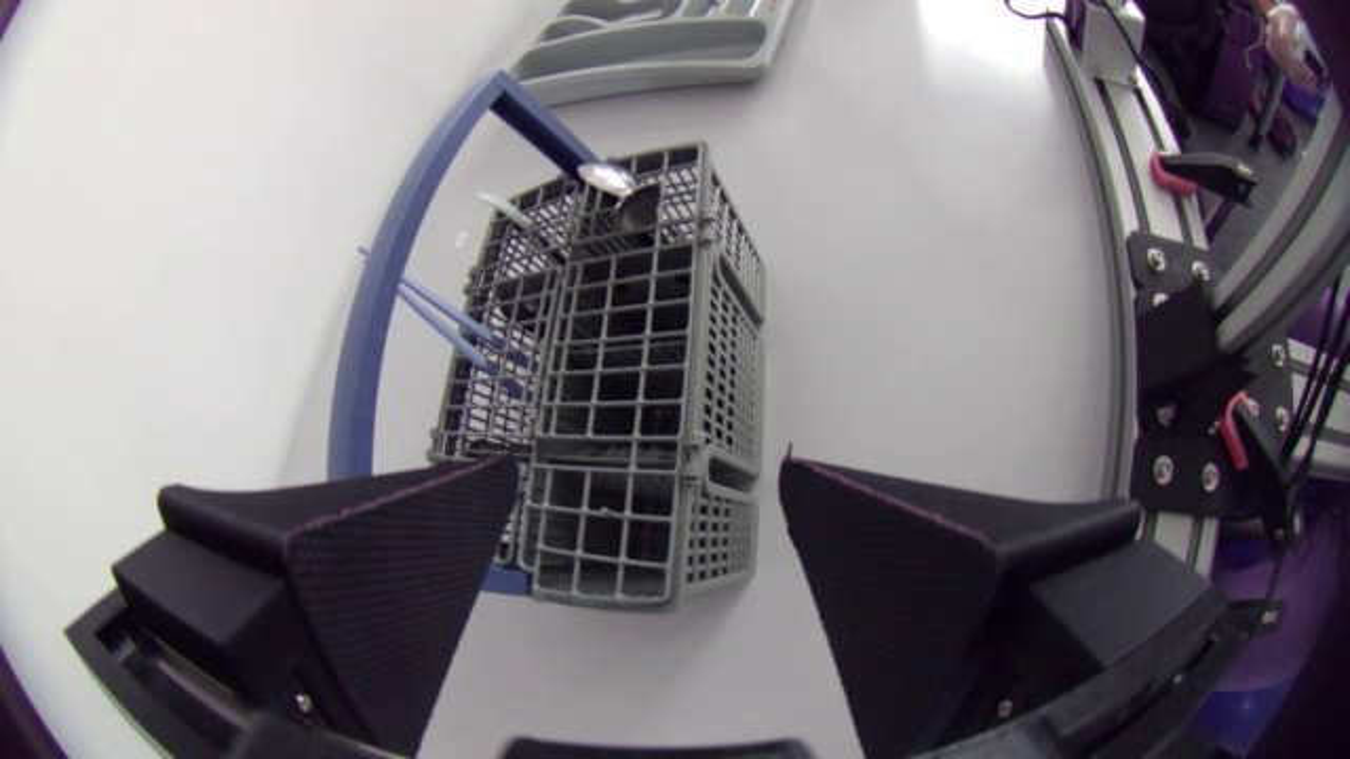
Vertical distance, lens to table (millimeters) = 281
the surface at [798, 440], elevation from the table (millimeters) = 0
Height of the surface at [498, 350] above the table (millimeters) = 122
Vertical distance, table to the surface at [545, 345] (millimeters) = 121
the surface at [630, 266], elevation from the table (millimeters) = 117
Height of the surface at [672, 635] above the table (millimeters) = 0
